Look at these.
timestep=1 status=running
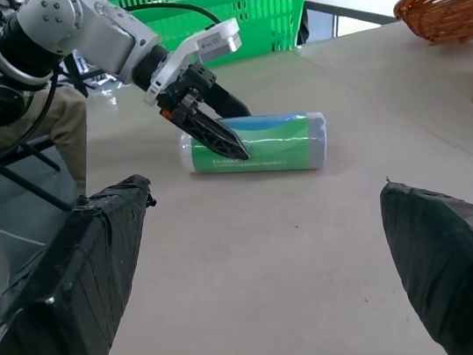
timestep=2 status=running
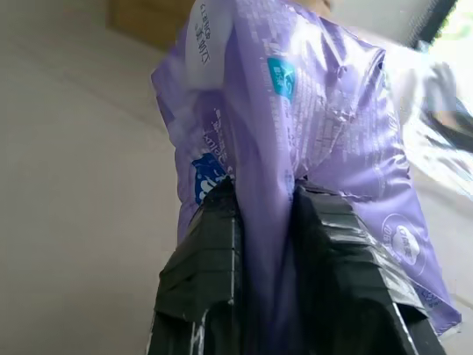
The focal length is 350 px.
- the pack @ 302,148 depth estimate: 9 centimeters.
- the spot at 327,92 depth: 10 centimeters.
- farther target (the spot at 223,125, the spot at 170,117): The spot at 170,117.
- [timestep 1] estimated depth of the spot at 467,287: 7 centimeters.
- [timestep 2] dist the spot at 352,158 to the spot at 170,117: 6 centimeters.
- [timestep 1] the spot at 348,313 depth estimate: 24 centimeters.
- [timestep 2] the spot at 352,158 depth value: 11 centimeters.
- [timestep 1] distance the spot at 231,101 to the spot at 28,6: 21 centimeters.
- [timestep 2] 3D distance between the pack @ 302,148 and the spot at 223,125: 2 centimeters.
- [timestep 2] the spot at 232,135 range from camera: 8 centimeters.
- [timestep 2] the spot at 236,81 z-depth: 8 centimeters.
